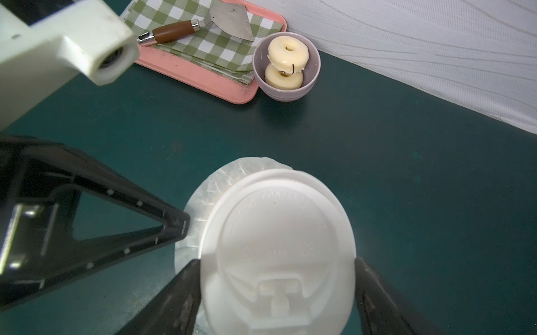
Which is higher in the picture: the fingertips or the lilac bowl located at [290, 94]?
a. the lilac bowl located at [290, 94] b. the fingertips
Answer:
a. the lilac bowl located at [290, 94]
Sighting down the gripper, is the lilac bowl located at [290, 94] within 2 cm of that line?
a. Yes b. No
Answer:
b. No
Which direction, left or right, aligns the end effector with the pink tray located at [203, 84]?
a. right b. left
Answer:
b. left
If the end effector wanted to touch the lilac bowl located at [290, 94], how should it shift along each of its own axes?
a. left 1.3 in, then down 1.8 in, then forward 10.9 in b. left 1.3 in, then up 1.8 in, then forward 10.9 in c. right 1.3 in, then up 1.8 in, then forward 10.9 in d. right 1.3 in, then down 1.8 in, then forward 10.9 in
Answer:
c. right 1.3 in, then up 1.8 in, then forward 10.9 in
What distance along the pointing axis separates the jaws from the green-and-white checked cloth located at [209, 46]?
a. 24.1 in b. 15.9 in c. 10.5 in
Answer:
b. 15.9 in
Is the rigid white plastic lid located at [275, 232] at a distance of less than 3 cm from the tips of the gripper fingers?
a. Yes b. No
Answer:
a. Yes
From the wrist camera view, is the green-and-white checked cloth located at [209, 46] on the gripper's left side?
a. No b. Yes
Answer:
b. Yes
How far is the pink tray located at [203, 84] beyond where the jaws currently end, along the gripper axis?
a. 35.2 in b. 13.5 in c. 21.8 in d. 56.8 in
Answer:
b. 13.5 in
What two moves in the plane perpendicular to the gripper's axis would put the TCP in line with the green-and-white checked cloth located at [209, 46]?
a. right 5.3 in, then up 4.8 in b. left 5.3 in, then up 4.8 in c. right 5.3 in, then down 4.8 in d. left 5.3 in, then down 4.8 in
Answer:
b. left 5.3 in, then up 4.8 in
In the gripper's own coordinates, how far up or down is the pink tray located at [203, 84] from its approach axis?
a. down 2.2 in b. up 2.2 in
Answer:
b. up 2.2 in
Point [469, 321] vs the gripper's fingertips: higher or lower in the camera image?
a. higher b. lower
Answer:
b. lower
